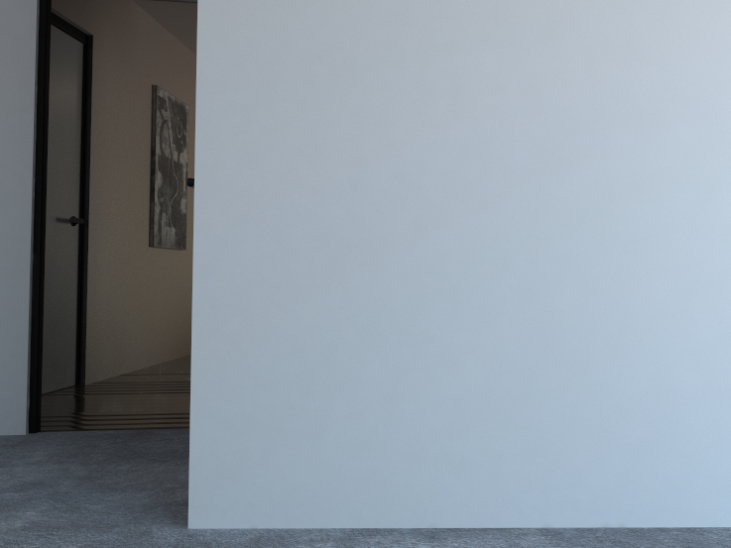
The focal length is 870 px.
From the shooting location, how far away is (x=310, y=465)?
2305 millimetres

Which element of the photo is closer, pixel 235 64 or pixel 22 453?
pixel 235 64

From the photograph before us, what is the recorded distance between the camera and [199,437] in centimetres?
233

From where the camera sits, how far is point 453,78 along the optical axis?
2275 millimetres

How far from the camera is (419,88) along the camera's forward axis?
7.49 feet

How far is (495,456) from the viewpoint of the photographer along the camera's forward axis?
7.41 ft

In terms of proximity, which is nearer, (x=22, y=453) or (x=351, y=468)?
(x=351, y=468)

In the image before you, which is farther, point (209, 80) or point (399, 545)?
point (209, 80)

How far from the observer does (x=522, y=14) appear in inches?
88.8

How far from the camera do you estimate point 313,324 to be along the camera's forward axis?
2307mm

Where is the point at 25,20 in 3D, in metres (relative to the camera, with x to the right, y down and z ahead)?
(-1.39, -1.05, 3.77)

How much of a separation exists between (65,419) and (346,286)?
2336mm

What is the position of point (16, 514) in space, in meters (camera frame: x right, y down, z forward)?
(-0.93, 0.65, 2.52)

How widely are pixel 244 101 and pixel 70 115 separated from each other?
3297mm

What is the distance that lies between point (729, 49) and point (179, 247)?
5.41 m

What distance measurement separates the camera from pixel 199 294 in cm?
234

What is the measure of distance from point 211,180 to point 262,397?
58cm

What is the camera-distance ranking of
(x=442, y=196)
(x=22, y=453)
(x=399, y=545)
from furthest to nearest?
(x=22, y=453), (x=442, y=196), (x=399, y=545)

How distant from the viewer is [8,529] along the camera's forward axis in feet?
7.80

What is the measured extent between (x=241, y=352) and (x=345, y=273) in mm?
337

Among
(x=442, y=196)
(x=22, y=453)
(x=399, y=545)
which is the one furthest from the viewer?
(x=22, y=453)

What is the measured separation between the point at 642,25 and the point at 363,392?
1218 mm

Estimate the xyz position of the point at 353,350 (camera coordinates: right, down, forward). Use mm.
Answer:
(-29, 198, 2296)
